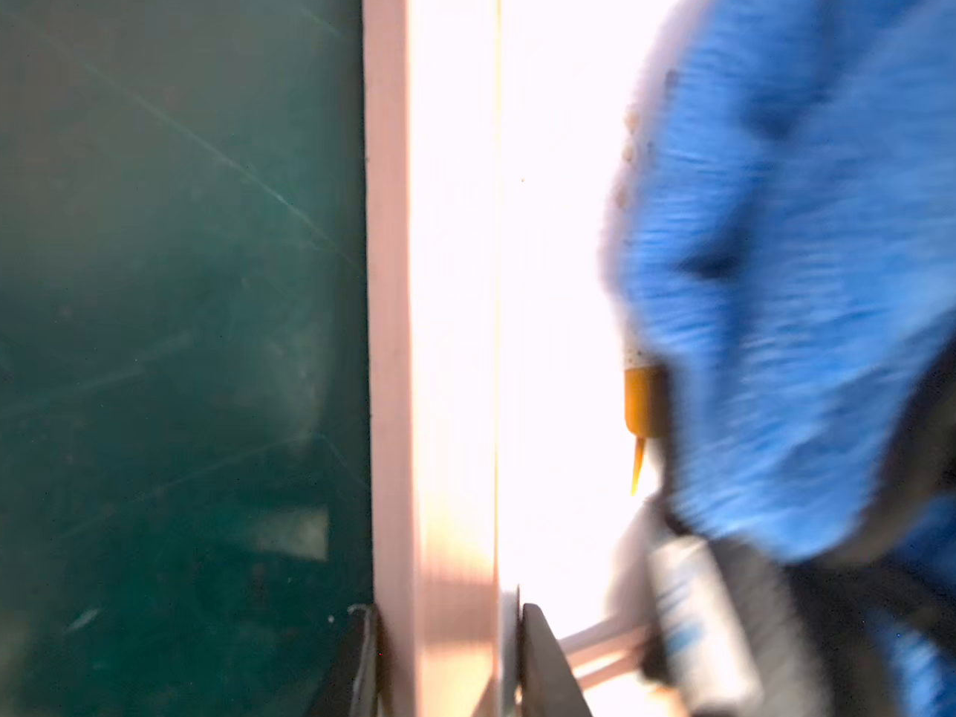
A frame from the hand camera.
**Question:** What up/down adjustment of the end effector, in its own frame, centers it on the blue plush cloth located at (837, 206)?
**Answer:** 6.6 centimeters up.

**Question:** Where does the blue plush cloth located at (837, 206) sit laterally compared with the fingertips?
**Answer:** 6.2 centimeters right.

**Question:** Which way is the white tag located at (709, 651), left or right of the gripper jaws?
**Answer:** Right.

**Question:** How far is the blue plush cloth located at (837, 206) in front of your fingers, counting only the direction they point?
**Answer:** About 1.6 centimeters.

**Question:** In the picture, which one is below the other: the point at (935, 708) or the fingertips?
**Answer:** The point at (935, 708).

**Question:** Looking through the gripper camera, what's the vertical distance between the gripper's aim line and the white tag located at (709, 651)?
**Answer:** 1.2 centimeters down.

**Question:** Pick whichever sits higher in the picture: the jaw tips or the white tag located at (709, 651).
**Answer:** The jaw tips.

